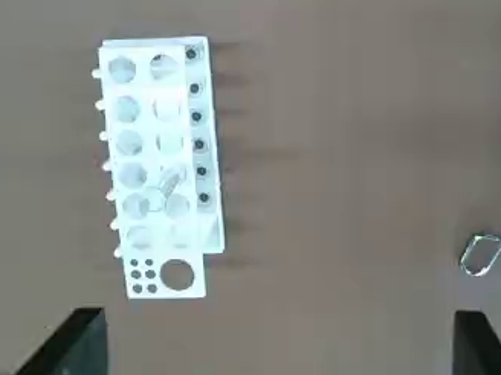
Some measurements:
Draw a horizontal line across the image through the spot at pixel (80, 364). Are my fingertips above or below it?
above

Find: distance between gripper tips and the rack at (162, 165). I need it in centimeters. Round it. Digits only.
36

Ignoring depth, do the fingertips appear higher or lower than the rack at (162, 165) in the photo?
lower

